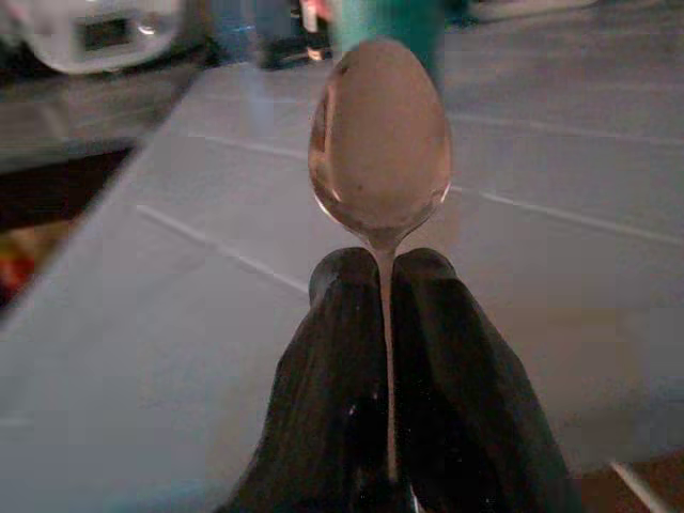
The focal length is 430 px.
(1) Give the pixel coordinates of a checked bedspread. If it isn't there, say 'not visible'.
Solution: not visible
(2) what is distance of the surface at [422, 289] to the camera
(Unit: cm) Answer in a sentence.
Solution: In camera coordinates, the surface at [422, 289] has a depth of 7.6 cm.
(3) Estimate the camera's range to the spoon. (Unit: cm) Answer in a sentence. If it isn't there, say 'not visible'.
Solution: In this image, the depth of the spoon is roughly 11.7 cm.
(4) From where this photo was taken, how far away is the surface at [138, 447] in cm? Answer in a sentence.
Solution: The camera is separated from the surface at [138, 447] by 13.3 cm.
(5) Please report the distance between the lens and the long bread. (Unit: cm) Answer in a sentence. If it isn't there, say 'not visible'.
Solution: not visible
